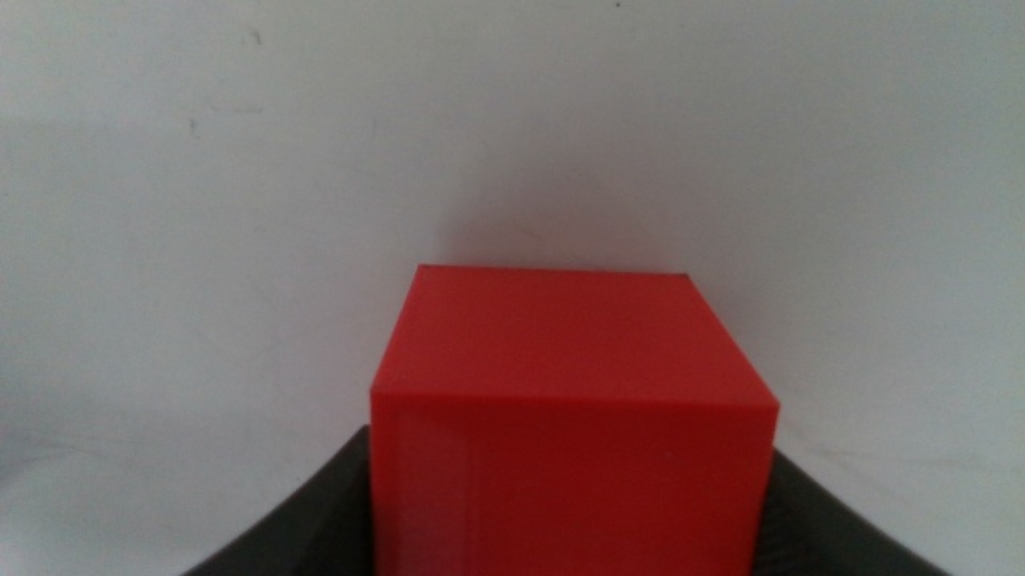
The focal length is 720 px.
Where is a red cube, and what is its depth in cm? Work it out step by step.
Location: (569, 424)
Opposite edges: (372, 420), (775, 420)
Size in pixels = 775 − 372 = 403 px
True size ≈ 5.2 cm
Depth = focal length × true size ÷ size in pixels = 720 × 5.2 ÷ 403 = 9.3 cm
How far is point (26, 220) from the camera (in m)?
0.145
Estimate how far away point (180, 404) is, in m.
0.155
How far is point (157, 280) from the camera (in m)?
0.147
